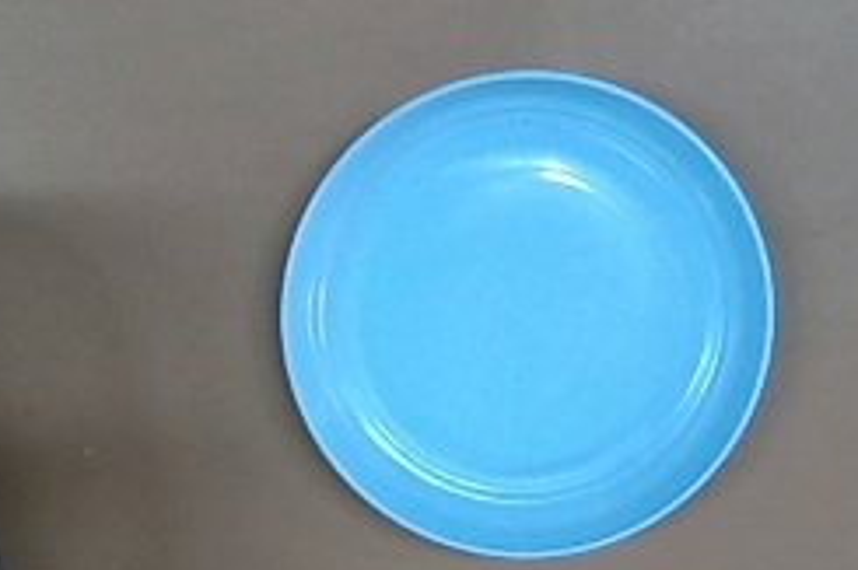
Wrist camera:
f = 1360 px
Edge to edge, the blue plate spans 200 millimeters.
